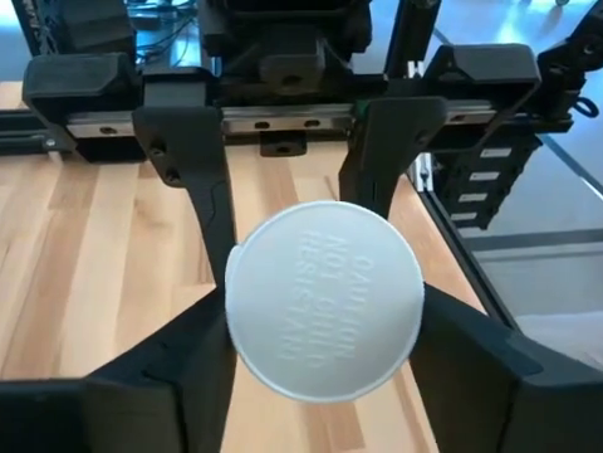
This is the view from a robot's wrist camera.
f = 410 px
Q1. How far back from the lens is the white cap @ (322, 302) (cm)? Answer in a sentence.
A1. The depth of the white cap @ (322, 302) is 9.1 centimeters.

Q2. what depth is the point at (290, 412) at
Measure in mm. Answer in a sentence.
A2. The point at (290, 412) appears at a camera distance of 290 millimeters.

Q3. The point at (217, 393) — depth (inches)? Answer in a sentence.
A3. Relative to the camera, the point at (217, 393) sits at a depth of 3.3 inches.

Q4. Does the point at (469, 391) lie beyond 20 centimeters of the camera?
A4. No.

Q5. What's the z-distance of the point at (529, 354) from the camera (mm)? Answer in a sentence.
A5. Along the camera's viewing axis, the point at (529, 354) is 68 millimeters out.

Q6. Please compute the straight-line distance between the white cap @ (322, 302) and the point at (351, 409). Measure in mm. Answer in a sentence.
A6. Going straight from the white cap @ (322, 302) to the point at (351, 409) covers 238 millimeters.

